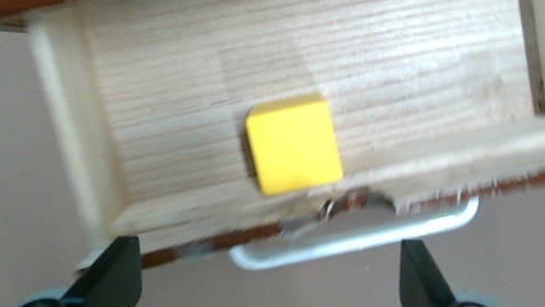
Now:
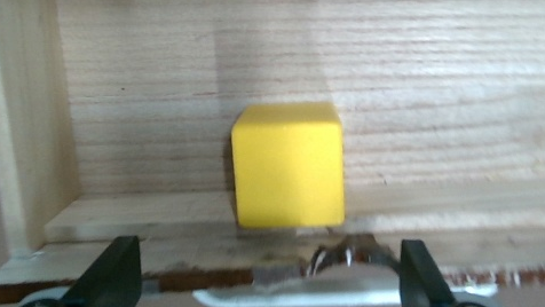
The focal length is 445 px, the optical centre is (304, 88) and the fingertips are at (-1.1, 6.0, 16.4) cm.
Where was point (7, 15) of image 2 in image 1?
[64, 64]
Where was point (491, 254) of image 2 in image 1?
[457, 181]
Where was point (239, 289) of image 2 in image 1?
[272, 239]
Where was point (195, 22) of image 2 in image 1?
[202, 47]
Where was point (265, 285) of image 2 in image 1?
[291, 232]
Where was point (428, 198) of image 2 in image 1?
[407, 152]
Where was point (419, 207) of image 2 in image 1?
[400, 159]
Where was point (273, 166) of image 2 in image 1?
[283, 143]
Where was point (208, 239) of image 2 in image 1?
[242, 210]
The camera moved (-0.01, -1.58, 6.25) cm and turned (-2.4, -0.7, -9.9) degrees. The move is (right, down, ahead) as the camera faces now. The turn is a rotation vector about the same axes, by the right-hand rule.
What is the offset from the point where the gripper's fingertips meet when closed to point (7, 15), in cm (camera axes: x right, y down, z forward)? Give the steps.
In image 1: (64, 64)
Lens distortion: small
Without the rotation = (64, 64) rotated by (2.4, 0.7, 9.9) degrees = (79, 5)
Parallax in x = 79 - 7 = 72 px
Pixels from centre = 79 - 304 = -225 px
Depth = (focal length · move right - pixels from centre · move ahead) / parallax = (445 · (-0.01) - (-225) · 6.25) / 72 = (-4.45 - (-1406.25)) / 72 = 1401.8 / 72 = 19.5 cm
Right of the camera = (x - centre x) · depth / focal length = (7 - 304) · 19.5 / 445 = -13.0 cm
Down from the camera = (y - centre y) · depth / focal length = (15 - 88) · 19.5 / 445 = -3.2 cm
From the fingertips = (right, down, depth) - fingertips = (-13.0, -3.2, 19.5) - (-1.1, 6.0, 16.4) = (-11.9, -9.2, 3.1) cm
Would the fingertips close on that exact spot? no
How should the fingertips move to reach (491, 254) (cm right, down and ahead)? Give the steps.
In image 1: (457, 181)
Lens distortion: small
Without the rotation = (457, 181) rotated by (2.4, 0.7, 9.9) degrees = (445, 187)
Parallax in y = 187 - 254 = -67 px
Pixels from centre = 187 - 88 = 99 px
Depth = (focal length · move down - pixels from centre · move ahead) / parallax = (445 · (-1.58) - 99 · 6.25) / (-67) = (-703.1 - 618.75) / (-67) = -1321.85 / (-67) = 19.7 cm
Right of the camera = (x - centre x) · depth / focal length = (491 - 304) · 19.7 / 445 = 8.3 cm
Down from the camera = (y - centre y) · depth / focal length = (254 - 88) · 19.7 / 445 = 7.3 cm
From the fingertips = (right, down, depth) - fingertips = (8.3, 7.3, 19.7) - (-1.1, 6.0, 16.4) = (9.4, 1.3, 3.3) cm
Would the fingertips close on that exact spot? no
